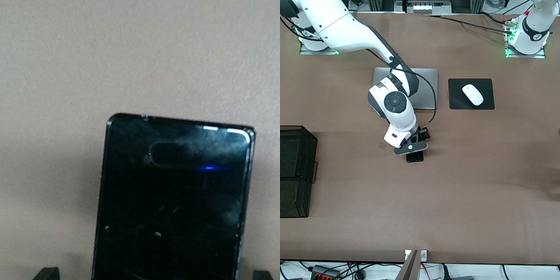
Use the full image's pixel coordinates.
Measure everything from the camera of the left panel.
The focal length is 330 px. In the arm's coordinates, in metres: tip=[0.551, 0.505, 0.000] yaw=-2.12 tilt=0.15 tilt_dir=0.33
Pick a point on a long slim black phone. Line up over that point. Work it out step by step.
Long slim black phone: pixel (170, 232)
Where the gripper would land: (159, 276)
Error right in the image ≈ 0.010 m
Error up in the image ≈ 0.028 m
Image right, in the arm's axes = (cos(yaw), sin(yaw)) = (cos(-2.12), sin(-2.12)) = (-0.522, -0.853)
Image up, in the arm's axes = (-sin(yaw), cos(yaw)) = (0.853, -0.522)
Move = error right * image right + error up * image up = 0.010 * (-0.522, -0.853) + 0.028 * (0.853, -0.522) = (0.019, -0.023) m
Target = tip + move = (0.551, 0.505) + (0.019, -0.023) = (0.570, 0.482) m
Distance to move = sqrt(0.019^2 + (-0.023)^2) = 0.030 m
Lined up before moving (within 0.02 m)? 0.030 >= 0.02, so no
